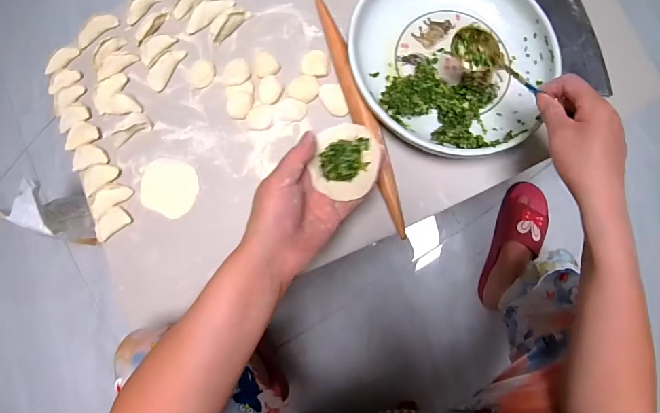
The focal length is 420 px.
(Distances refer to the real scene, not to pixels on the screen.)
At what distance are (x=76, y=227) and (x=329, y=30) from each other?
56.7 centimetres

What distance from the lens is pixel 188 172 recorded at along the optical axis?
0.513 metres

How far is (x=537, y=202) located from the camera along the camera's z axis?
0.743 metres

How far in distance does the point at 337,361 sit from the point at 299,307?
5.35 inches

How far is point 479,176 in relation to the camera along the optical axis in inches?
18.21

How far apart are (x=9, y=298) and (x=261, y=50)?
1017 millimetres

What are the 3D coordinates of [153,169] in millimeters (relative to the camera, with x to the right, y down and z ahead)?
(-231, -50, 518)

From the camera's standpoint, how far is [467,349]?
762 millimetres

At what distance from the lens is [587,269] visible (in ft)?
0.996

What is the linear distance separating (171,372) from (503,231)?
648mm

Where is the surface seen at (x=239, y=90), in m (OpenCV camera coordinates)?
(-0.110, -0.145, 0.501)

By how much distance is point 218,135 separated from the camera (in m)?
0.512

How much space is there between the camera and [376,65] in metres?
0.477

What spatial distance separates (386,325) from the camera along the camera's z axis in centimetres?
80.4

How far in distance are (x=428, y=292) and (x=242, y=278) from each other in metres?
0.546

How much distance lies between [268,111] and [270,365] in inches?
18.72

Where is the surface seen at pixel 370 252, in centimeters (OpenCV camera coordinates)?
(8.0, 9.0, 81.5)

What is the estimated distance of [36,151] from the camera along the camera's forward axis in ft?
3.089

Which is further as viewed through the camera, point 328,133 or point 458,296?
point 458,296
